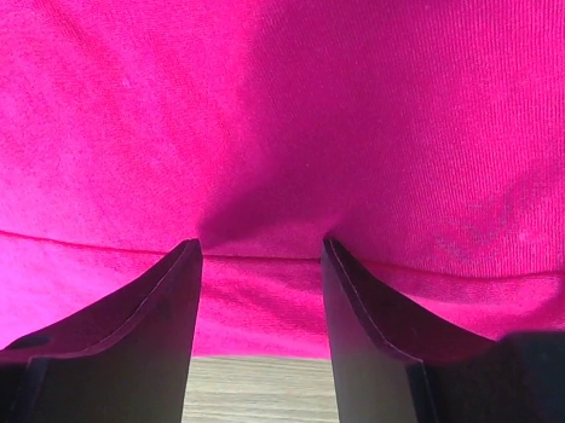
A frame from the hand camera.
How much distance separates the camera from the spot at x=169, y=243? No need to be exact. 163 mm
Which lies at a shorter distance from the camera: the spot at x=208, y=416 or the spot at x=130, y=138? the spot at x=130, y=138
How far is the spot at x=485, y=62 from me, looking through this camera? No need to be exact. 105 mm
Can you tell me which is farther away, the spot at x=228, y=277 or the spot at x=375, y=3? the spot at x=228, y=277
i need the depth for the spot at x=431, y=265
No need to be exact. 146 mm
